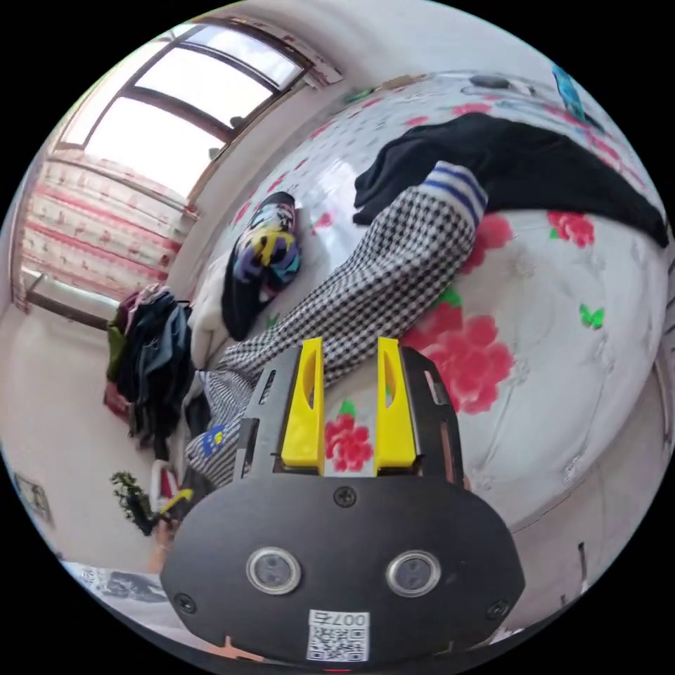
**What's the z-distance of the spot at pixel x=367, y=488 from the camera? In cm, please. Leave out the unit.**
4.6

**What's the z-distance of the spot at pixel x=335, y=510 from the camera? In cm, please. Leave out the unit.**
4.2

**What's the z-distance of the spot at pixel x=309, y=495 from the camera? In cm, please. Leave out the unit.**
4.5

**What's the z-distance of the spot at pixel x=298, y=504 from the camera? In cm, please. Leave out the unit.**
4.3

**Work out how far the spot at pixel x=309, y=495 is from the spot at pixel x=367, y=488. In cm, please. Leave out the unit.**
1.6

**Based on this photo, what's the distance between the spot at pixel x=335, y=510 and the spot at pixel x=298, y=504? In cm, please. Leave out the unit.**
1.0

